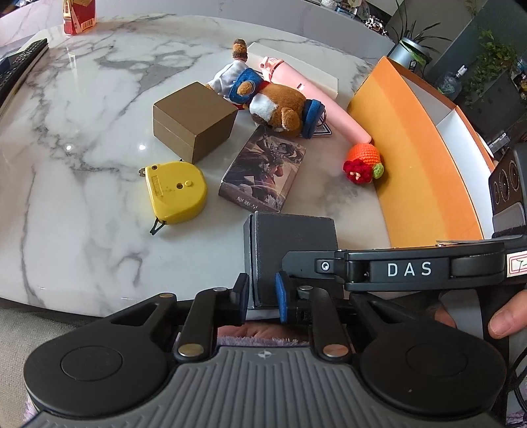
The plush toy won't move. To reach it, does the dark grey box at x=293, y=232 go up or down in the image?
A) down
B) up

B

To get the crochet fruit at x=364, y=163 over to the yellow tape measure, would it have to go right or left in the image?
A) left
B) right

A

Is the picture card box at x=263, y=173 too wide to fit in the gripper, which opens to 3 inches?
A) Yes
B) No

B

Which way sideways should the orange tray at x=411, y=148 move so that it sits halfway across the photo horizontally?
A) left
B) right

A

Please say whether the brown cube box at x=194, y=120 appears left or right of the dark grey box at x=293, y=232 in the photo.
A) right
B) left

B

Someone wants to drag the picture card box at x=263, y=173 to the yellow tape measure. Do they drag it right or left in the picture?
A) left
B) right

A

